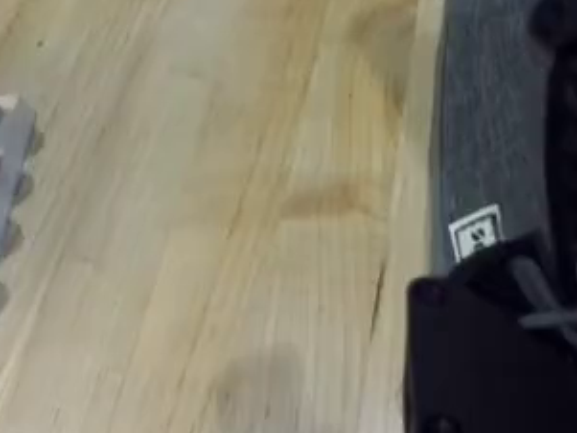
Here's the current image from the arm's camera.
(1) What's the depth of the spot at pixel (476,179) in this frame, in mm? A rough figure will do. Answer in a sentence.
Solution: It's about 205 mm away.
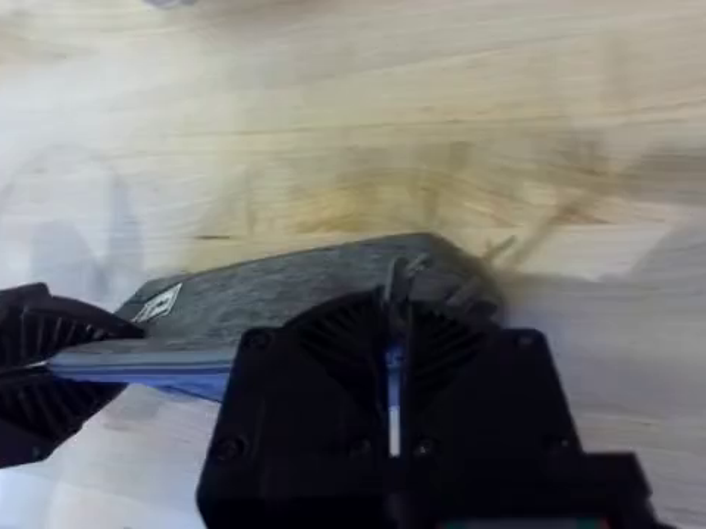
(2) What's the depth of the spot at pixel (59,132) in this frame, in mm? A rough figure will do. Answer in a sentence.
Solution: It's about 421 mm away.
